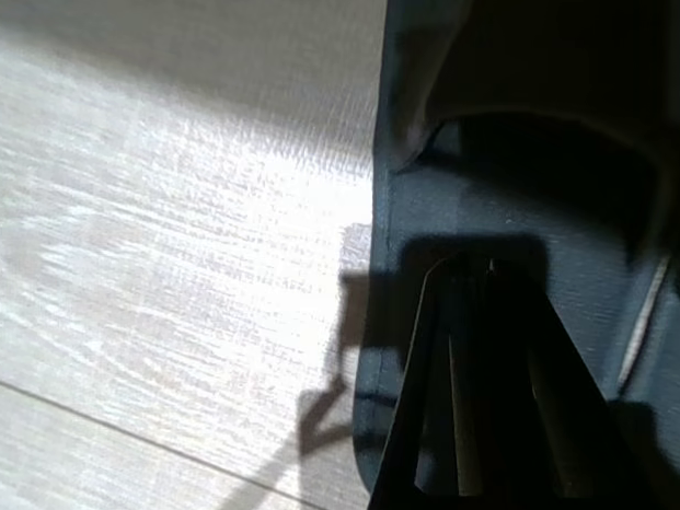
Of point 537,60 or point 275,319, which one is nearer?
point 537,60

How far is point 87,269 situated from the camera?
256mm

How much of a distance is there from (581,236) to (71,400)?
18.7 centimetres

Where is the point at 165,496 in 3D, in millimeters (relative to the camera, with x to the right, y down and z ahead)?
(-63, 88, 260)

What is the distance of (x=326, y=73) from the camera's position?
0.751ft

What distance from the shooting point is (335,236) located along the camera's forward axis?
0.769ft

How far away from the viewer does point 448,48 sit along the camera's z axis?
0.207 meters

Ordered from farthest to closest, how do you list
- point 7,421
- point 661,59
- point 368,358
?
point 7,421
point 368,358
point 661,59

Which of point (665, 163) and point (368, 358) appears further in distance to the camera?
point (368, 358)

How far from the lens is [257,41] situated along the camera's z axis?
0.233 metres

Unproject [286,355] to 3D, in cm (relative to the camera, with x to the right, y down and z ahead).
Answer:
(-1.8, 3.4, 24.3)

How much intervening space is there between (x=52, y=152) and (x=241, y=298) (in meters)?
0.080

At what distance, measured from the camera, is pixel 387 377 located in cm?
23.4

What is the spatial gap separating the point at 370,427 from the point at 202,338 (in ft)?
0.215

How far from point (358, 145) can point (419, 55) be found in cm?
3.4

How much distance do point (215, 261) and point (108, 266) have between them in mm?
38

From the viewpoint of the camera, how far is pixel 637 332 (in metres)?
0.202

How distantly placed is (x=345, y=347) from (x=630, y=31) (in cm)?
13.0

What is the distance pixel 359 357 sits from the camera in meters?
0.237

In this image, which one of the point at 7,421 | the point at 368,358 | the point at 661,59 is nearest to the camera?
the point at 661,59

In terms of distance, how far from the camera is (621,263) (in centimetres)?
20.1

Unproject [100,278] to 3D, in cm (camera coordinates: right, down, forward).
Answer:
(-8.2, 0.9, 25.5)

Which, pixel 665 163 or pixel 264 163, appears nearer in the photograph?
pixel 665 163
